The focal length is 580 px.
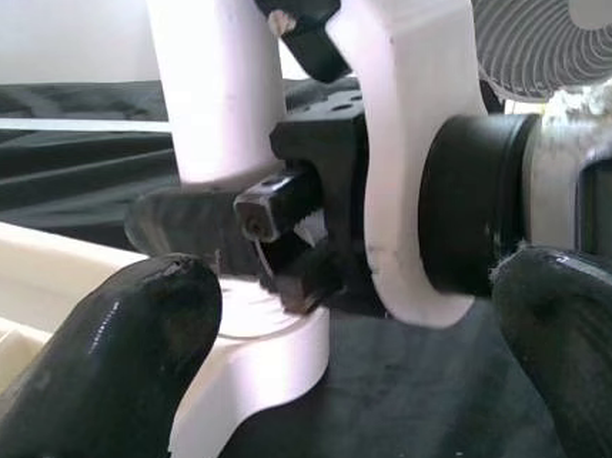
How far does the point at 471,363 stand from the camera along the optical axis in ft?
0.712

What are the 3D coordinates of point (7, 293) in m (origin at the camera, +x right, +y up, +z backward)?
(-0.130, -0.028, -0.248)

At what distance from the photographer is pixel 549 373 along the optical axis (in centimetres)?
8.1

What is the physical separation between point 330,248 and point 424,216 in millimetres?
24

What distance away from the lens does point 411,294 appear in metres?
0.125

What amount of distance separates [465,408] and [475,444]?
15mm

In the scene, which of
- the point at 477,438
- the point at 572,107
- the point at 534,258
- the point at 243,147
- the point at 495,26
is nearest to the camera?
the point at 534,258

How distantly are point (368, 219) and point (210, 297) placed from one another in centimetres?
4.1

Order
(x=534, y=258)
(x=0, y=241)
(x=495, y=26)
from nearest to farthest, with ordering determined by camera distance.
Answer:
(x=534, y=258), (x=0, y=241), (x=495, y=26)

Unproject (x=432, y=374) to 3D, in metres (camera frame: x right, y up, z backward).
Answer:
(0.048, -0.055, -0.214)

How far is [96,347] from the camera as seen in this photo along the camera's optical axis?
0.066m

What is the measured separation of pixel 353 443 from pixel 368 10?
14.0 centimetres

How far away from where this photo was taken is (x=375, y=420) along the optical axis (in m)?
0.198

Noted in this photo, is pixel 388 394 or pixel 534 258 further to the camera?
pixel 388 394

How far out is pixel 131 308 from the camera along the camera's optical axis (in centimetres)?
7.4

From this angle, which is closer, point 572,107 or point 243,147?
point 572,107

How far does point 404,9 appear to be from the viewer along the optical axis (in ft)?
0.369

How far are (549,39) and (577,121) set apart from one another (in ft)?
1.325

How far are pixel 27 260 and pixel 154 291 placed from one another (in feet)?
0.629

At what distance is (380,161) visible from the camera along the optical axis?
0.117 m

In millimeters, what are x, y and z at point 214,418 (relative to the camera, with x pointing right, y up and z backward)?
(-30, -62, -184)

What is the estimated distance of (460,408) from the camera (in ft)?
0.653

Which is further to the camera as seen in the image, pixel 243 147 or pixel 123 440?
pixel 243 147
